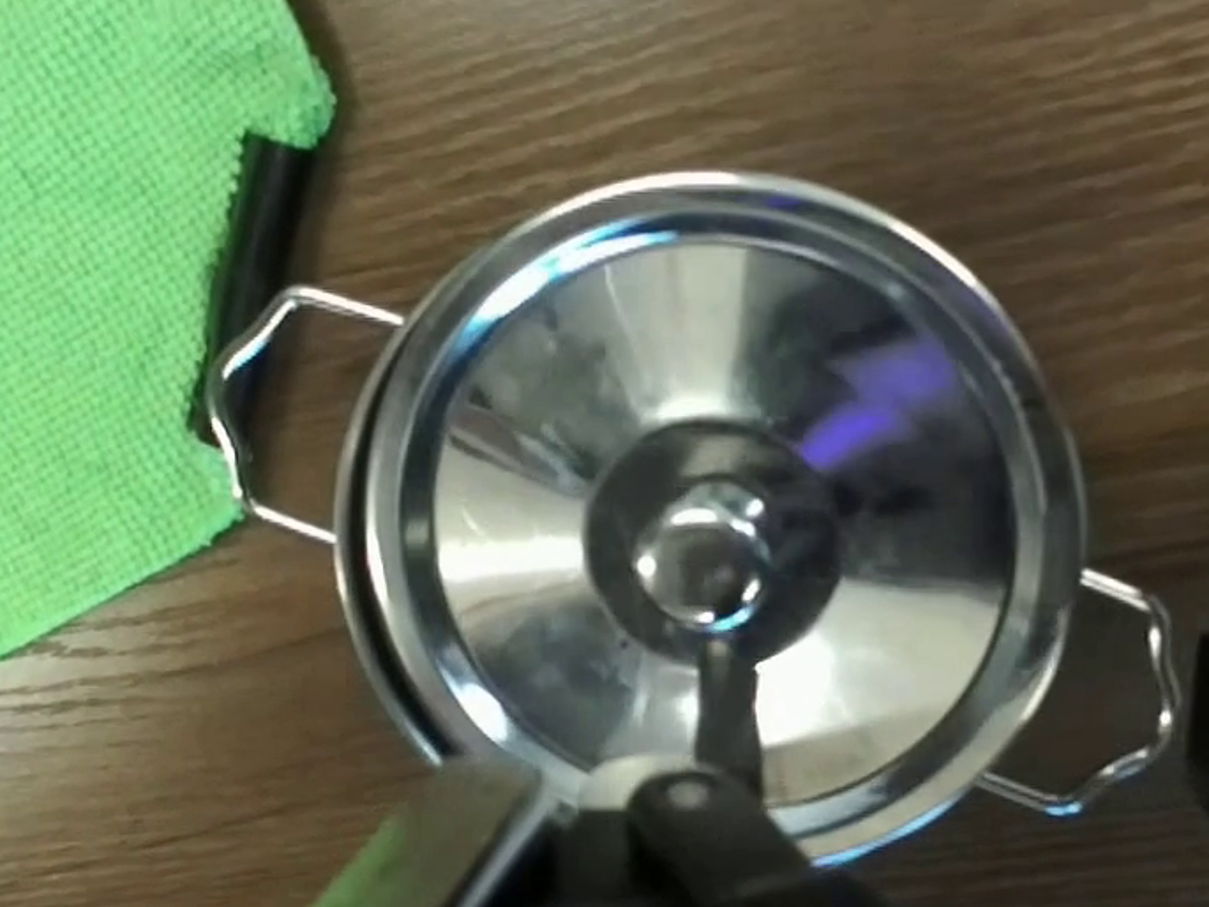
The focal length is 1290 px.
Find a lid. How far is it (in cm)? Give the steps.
Location: (708, 436)
Opposite edges: (361, 413), (1073, 583)
Apparent span = sqrt((1073 - 361)^2 + (583 - 413)^2) = 732 px
True span ≈ 10.8 cm
Distance from the camera = focal length * true span / apparent span = 1290 * 10.8 / 732 = 19.0 cm
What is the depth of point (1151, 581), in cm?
20.8
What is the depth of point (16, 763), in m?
0.248
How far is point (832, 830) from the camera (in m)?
0.203
